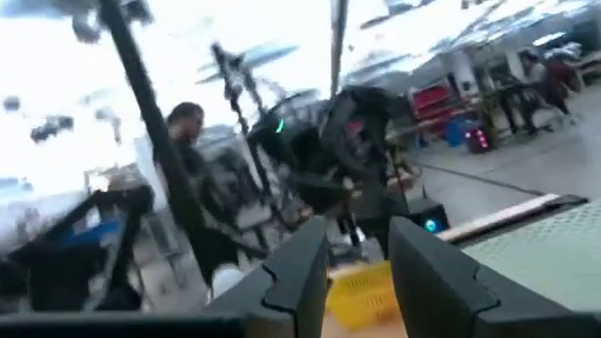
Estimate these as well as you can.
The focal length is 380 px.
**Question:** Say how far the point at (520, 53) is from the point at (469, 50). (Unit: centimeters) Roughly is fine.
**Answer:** approx 61 cm

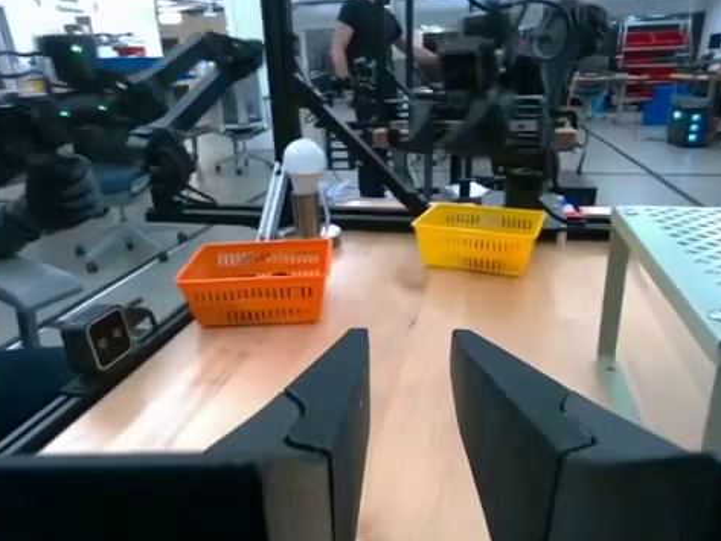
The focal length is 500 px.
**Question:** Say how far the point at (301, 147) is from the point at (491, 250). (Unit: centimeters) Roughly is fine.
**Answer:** approx 29 cm

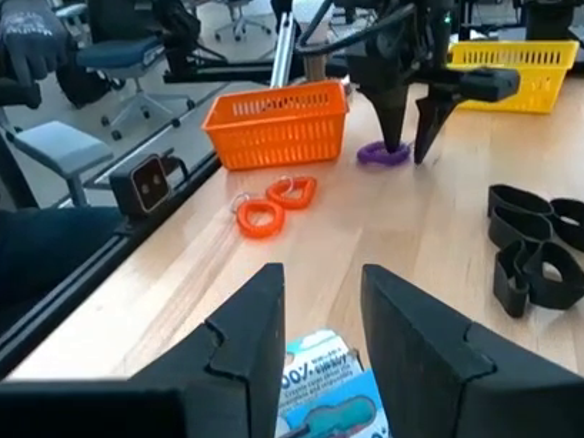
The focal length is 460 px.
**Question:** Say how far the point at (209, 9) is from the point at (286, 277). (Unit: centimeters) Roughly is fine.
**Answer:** approx 520 cm

